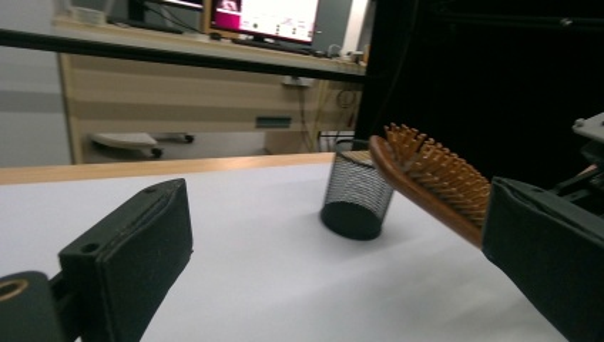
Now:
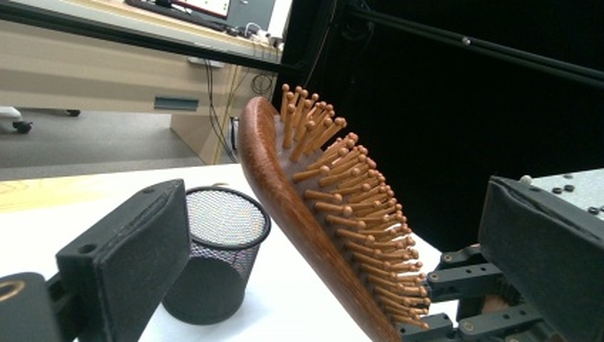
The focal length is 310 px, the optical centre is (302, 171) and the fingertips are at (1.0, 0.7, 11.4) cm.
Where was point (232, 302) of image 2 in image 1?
[375, 229]
